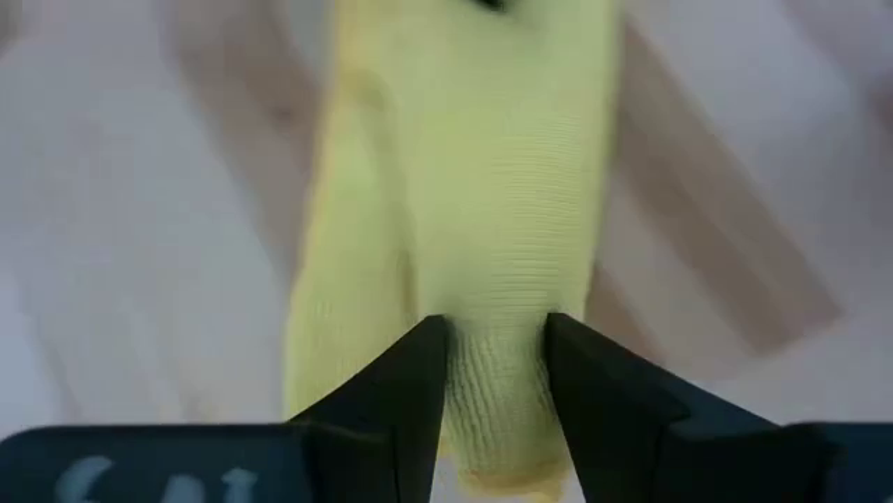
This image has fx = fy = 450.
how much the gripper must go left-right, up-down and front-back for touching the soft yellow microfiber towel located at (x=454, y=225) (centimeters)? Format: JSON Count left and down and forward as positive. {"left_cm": 0.9, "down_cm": -2.7, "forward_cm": 0.3}
